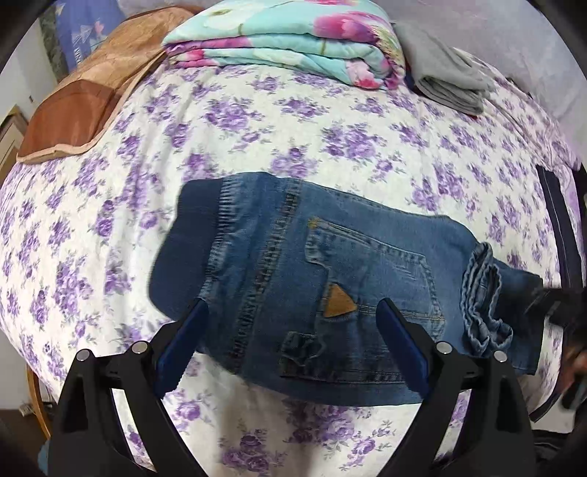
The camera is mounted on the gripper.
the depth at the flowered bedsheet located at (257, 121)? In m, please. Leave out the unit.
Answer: 0.25
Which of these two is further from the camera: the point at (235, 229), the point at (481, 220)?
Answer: point at (481, 220)
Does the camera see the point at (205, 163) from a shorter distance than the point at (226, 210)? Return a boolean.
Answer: false
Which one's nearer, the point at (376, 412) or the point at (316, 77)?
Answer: point at (376, 412)
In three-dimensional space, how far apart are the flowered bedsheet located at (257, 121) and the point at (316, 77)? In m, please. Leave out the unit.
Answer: 0.16
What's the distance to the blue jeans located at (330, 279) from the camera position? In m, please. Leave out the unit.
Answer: 0.15
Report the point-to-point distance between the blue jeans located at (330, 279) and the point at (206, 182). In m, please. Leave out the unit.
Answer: 0.12
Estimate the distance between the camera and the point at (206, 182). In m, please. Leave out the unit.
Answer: 0.16
